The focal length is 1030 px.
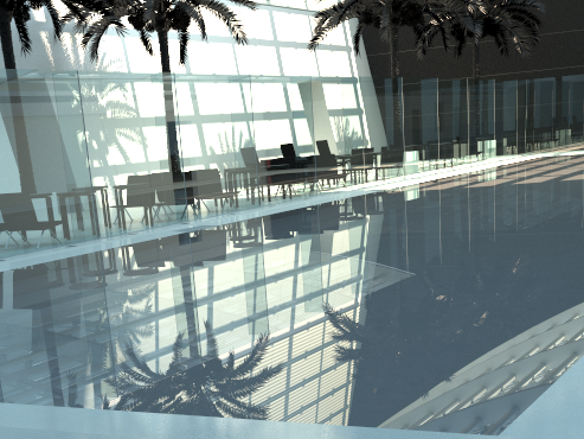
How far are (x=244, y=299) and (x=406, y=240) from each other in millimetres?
4733

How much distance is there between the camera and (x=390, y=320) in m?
8.25

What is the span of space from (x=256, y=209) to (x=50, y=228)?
639 centimetres

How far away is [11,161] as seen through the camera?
16063 millimetres

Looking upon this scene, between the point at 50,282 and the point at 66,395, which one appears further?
the point at 50,282

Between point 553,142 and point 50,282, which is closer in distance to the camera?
point 50,282

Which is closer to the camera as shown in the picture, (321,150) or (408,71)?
(321,150)

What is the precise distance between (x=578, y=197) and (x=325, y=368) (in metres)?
13.5

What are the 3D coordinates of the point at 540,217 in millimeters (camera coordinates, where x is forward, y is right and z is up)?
(15988, 3681, -5)

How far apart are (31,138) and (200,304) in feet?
24.9

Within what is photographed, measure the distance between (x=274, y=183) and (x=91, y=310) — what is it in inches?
536

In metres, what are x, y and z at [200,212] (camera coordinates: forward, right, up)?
(20.75, -1.77, 0.11)

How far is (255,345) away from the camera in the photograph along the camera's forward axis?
25.0 feet

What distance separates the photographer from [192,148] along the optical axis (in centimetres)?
2059

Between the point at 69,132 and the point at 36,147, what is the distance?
2.86 ft

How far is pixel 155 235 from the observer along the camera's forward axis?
18084 mm

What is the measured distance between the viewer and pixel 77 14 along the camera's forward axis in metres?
24.4

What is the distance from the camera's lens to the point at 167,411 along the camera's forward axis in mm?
5845

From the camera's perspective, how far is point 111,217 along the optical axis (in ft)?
59.7

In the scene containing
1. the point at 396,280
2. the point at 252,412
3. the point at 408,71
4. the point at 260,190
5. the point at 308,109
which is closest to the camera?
the point at 252,412

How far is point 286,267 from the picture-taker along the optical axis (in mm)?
12261

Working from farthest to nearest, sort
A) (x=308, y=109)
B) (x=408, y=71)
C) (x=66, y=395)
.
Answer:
1. (x=408, y=71)
2. (x=308, y=109)
3. (x=66, y=395)

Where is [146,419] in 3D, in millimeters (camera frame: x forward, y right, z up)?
(5654, -808, -1077)
